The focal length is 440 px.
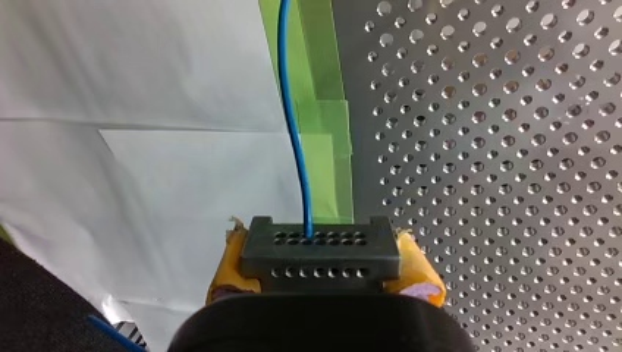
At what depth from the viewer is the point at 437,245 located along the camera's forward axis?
381mm

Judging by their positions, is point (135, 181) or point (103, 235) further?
point (103, 235)

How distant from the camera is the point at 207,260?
48.0cm

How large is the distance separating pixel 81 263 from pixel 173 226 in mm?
164

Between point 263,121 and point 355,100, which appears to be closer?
point 355,100

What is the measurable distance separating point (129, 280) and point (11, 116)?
22.5 centimetres

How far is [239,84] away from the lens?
34.6 centimetres

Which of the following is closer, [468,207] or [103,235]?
[468,207]

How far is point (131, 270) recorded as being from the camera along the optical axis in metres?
0.53

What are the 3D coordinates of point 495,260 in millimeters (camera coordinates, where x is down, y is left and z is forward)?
(61, -154, 376)

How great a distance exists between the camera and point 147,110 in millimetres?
388

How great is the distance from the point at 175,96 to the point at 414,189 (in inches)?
8.37

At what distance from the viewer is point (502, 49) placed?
0.948 feet

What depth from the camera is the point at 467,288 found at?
39.8cm

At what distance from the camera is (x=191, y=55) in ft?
1.13

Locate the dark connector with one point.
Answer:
(320, 247)

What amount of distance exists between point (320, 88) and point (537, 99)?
15.0cm

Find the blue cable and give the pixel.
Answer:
[291,123]

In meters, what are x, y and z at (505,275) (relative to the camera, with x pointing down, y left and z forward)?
(0.074, -0.165, 0.381)
